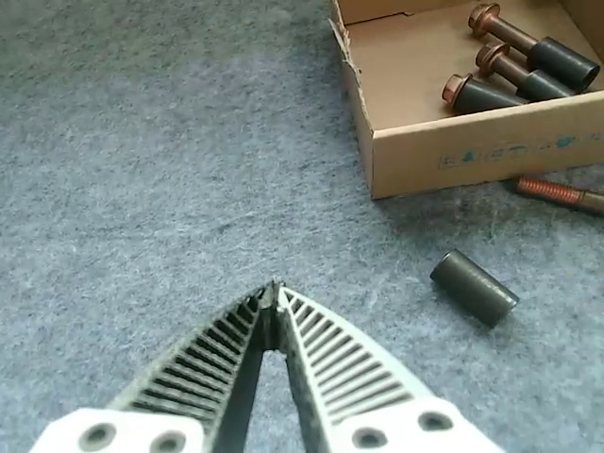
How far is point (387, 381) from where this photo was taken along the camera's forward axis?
0.288 feet

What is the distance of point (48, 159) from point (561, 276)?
306 millimetres

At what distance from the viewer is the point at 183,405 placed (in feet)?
0.276

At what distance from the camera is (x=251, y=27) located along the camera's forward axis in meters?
0.318

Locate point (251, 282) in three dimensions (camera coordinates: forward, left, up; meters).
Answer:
(0.215, 0.025, -0.029)

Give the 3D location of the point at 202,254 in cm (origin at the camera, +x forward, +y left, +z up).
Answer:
(22.8, 5.3, -1.5)

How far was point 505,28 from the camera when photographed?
25.1 centimetres

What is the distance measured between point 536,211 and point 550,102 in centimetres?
5.5

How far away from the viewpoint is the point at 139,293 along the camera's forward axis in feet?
0.730

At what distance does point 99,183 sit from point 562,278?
25.8cm

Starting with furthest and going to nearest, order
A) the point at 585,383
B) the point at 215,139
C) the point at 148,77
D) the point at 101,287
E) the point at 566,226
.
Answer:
the point at 148,77 > the point at 215,139 > the point at 101,287 > the point at 566,226 > the point at 585,383

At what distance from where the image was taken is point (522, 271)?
0.644 feet

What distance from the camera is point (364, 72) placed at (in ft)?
0.896

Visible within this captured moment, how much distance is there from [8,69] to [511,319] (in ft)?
1.318

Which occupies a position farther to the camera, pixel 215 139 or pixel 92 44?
pixel 92 44

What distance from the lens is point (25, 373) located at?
21.1cm

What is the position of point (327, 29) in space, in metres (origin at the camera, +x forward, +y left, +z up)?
(0.304, -0.018, 0.140)

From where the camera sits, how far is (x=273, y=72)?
0.291 metres

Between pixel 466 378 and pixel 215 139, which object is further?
pixel 215 139

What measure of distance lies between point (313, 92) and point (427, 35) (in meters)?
0.084

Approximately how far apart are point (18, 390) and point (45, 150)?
158 mm

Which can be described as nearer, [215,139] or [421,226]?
[421,226]

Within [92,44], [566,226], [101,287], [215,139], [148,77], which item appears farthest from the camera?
[92,44]
